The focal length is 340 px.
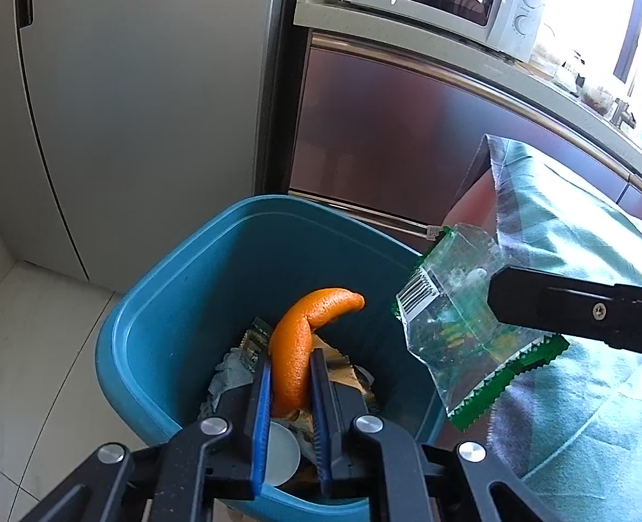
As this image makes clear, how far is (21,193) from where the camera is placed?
64.0cm

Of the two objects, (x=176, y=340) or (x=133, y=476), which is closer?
(x=133, y=476)

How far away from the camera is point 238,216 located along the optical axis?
0.808ft

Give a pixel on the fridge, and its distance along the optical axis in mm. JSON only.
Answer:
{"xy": [148, 85], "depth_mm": 445}

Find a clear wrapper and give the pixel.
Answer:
(460, 315)

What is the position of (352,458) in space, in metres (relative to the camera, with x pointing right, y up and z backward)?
(0.009, -0.048, -0.072)

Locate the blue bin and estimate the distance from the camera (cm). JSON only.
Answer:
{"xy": [154, 315], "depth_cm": 19.7}

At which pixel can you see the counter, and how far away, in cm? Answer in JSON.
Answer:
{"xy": [523, 83], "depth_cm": 44.2}

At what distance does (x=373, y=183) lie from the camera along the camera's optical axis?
644 mm

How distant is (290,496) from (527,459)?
10.8 centimetres

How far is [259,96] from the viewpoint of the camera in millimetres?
458

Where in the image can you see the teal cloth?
(614, 386)

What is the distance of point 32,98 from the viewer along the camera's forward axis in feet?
1.465

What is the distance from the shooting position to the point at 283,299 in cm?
31.3

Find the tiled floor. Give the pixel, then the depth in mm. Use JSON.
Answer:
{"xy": [11, 359], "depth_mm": 660}

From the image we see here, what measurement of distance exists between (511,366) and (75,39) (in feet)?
2.301

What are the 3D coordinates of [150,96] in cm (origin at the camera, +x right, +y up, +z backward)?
(-27.4, 27.8, -46.0)

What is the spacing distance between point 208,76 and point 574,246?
50.6cm

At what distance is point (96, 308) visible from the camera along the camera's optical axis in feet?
2.787

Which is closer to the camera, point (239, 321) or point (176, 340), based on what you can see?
point (176, 340)

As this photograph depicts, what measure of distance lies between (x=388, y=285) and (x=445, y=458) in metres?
0.194

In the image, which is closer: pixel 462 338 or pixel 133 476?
pixel 133 476

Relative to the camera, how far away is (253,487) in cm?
6.4
